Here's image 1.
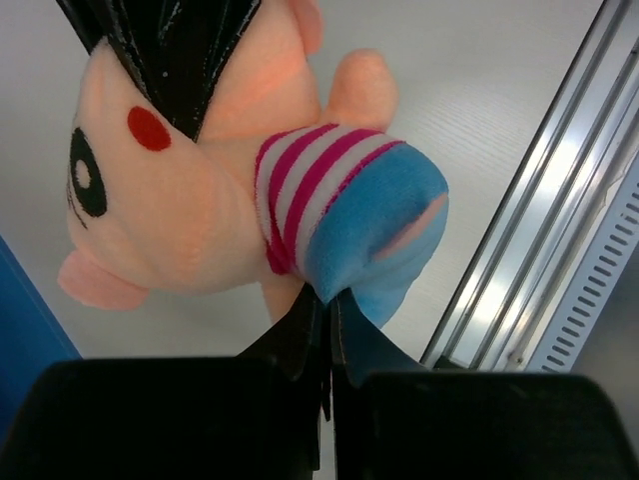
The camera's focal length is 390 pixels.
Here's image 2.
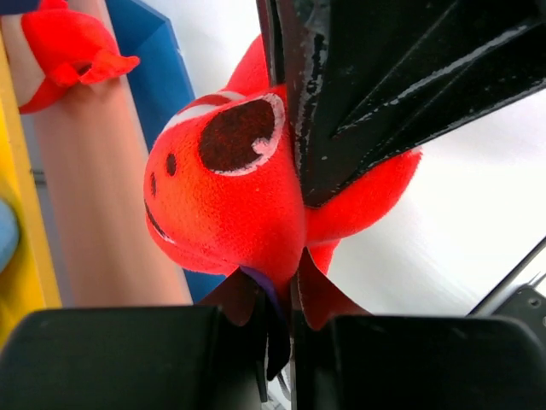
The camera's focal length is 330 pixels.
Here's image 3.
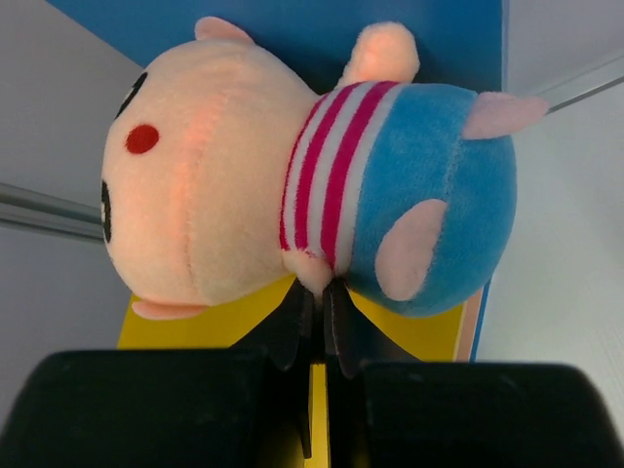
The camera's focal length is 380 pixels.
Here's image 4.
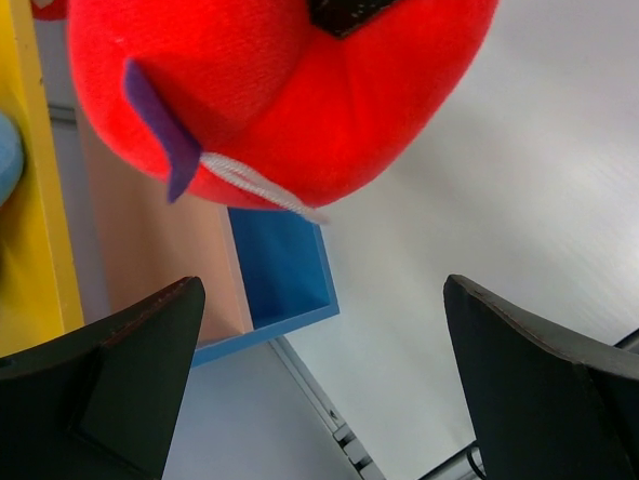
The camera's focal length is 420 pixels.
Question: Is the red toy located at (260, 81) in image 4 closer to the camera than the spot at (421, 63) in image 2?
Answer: nope

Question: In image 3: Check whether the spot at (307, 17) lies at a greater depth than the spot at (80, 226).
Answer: nope

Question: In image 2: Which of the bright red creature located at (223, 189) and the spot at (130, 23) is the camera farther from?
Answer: the spot at (130, 23)

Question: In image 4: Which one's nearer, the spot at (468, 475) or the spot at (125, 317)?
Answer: the spot at (125, 317)

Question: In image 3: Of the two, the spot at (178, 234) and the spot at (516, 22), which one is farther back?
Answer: the spot at (516, 22)

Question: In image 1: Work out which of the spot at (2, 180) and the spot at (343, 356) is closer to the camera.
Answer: the spot at (343, 356)

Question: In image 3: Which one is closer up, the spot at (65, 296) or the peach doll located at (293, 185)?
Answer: the peach doll located at (293, 185)

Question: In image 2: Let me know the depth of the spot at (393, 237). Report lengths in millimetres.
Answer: 390 millimetres

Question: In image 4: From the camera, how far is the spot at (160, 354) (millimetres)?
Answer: 113 millimetres

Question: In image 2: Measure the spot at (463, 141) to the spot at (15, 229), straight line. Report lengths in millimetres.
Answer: 421 millimetres

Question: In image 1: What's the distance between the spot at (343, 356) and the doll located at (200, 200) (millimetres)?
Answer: 69 millimetres

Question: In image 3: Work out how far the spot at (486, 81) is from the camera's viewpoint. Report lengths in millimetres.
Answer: 155 millimetres

